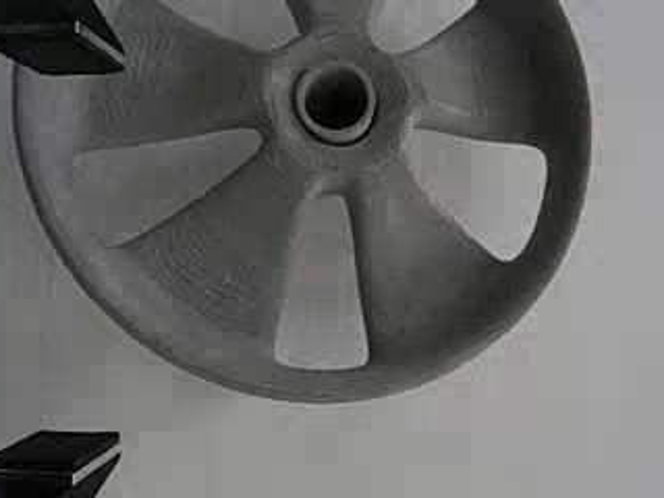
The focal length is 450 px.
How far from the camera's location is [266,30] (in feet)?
1.12

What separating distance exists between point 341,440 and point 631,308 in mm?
238

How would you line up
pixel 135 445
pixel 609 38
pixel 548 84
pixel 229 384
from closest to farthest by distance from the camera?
1. pixel 229 384
2. pixel 548 84
3. pixel 135 445
4. pixel 609 38

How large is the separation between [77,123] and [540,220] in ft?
0.82

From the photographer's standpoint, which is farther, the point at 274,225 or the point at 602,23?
the point at 602,23

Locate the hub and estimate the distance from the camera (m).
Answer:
(337, 156), 0.218 m

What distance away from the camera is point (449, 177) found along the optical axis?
333mm

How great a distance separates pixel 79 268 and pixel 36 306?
156mm

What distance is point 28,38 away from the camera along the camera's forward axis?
0.366ft

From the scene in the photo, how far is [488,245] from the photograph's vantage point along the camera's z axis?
328 millimetres

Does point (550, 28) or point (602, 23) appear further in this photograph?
point (602, 23)

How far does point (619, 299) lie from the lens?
1.073 feet

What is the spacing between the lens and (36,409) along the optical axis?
311 millimetres

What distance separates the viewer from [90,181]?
12.85 inches

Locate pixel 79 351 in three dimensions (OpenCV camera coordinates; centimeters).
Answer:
(-17.5, 7.2, 31.5)

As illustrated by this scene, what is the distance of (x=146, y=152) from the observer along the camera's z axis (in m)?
0.33

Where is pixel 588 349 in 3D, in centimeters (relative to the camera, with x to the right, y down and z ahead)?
(19.0, 7.5, 32.3)

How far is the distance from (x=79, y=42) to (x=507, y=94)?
22.3 centimetres
